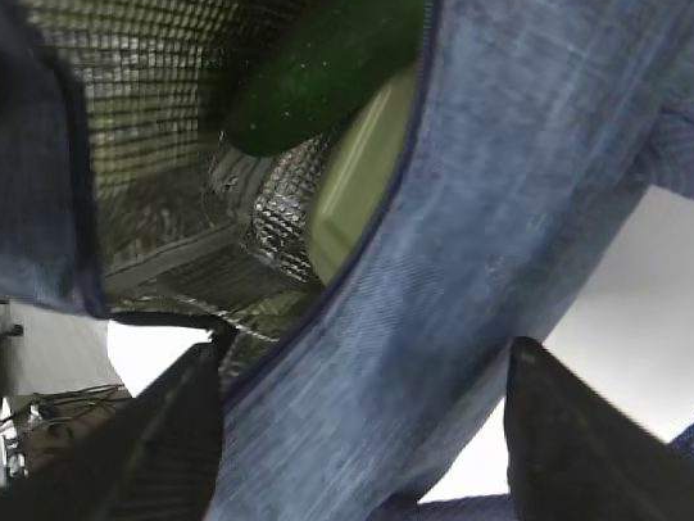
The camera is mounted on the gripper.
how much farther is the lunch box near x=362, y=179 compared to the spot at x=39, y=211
0.081 meters
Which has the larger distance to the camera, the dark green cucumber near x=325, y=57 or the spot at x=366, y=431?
the dark green cucumber near x=325, y=57
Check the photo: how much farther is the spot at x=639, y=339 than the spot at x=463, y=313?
0.109 meters
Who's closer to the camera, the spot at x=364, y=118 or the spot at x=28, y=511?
the spot at x=28, y=511
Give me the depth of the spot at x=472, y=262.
0.122 meters
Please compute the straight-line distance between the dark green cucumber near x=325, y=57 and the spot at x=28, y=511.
0.192 meters
